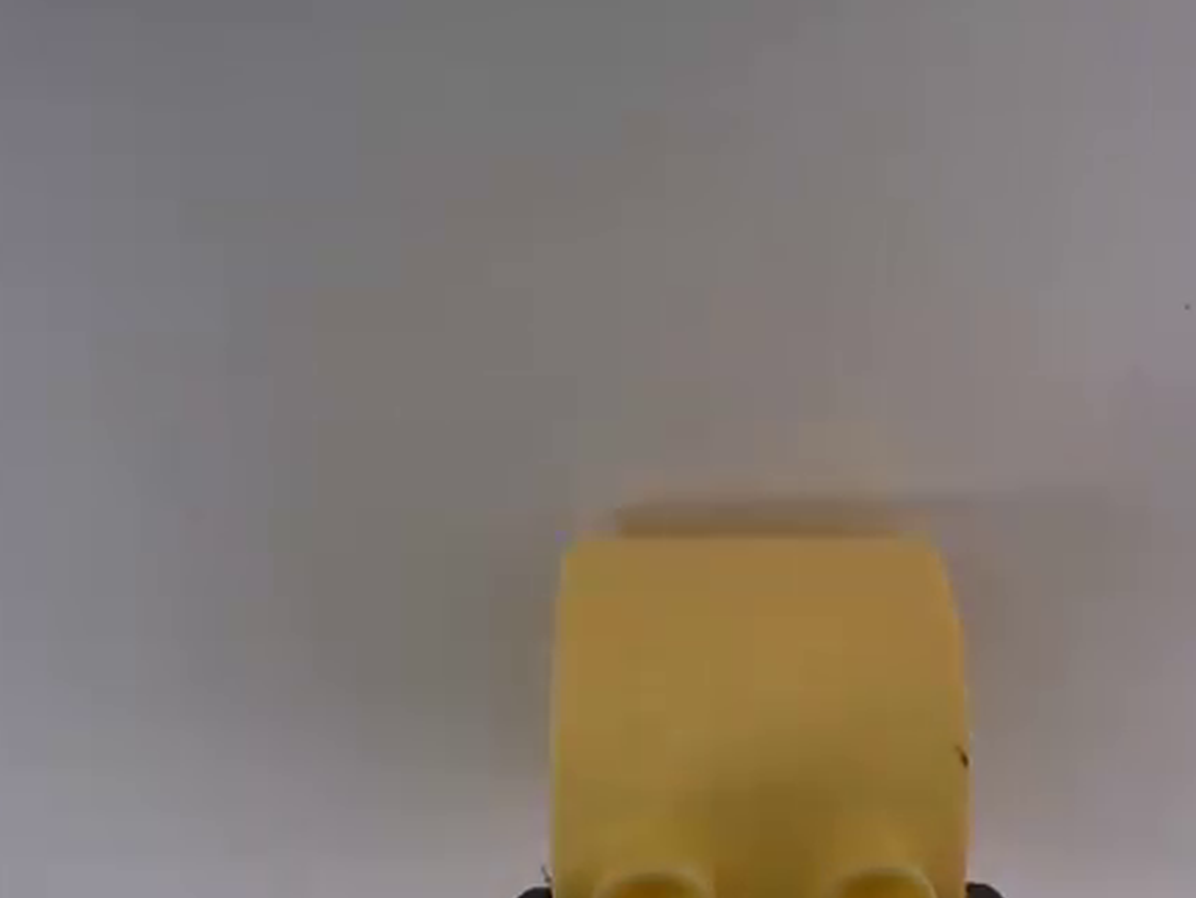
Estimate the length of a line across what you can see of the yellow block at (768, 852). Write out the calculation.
Real span: about 3.1 cm
Edge pixels: (553, 852), (965, 852)
Span in pixels = 965 - 553 = 412 px
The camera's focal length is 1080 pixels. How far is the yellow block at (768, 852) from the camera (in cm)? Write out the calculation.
Depth = focal length * real span / span in pixels = 1080 * 3.1 / 412 = 8.1 cm
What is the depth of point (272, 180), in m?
0.081
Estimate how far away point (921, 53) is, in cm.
8.0
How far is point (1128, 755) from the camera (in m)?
0.122
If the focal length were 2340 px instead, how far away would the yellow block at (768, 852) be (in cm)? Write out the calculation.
Depth = focal length * real span / span in pixels = 2340 * 3.1 / 412 = 17.6 cm
